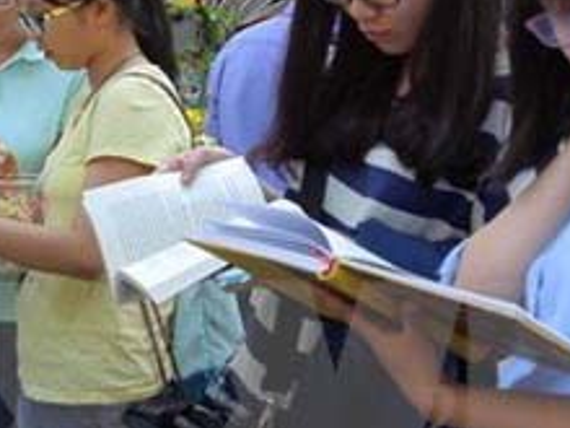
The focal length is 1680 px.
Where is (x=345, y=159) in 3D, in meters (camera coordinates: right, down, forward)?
(0.07, -0.07, 2.04)

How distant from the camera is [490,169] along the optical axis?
1.88 meters

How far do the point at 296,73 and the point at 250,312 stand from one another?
0.30 metres

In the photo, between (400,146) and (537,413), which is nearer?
(537,413)

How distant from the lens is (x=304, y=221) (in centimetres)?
160

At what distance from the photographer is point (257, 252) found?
4.95 feet

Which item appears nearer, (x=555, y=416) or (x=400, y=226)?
(x=555, y=416)

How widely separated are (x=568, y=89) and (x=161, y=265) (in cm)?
54

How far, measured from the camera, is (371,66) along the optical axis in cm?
209

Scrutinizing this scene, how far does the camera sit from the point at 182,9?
256 inches

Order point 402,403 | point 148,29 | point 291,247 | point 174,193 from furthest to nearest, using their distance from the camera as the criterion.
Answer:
point 148,29
point 174,193
point 402,403
point 291,247

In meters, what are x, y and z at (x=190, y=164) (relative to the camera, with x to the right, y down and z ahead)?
(-0.13, -0.07, 2.36)

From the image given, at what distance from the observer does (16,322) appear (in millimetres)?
2923

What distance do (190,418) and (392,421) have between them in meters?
0.30

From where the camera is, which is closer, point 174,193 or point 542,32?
point 542,32

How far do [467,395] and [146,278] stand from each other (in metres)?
0.48

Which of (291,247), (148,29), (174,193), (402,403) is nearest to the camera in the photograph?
(291,247)

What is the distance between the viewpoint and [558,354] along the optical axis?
1.46 meters

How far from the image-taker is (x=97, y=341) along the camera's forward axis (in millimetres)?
2764

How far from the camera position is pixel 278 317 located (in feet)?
6.66

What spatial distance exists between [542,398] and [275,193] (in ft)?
2.31

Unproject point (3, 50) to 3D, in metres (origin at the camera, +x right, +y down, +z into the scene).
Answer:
(-0.51, -0.30, 3.03)

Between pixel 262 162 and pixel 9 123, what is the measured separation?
0.97 m
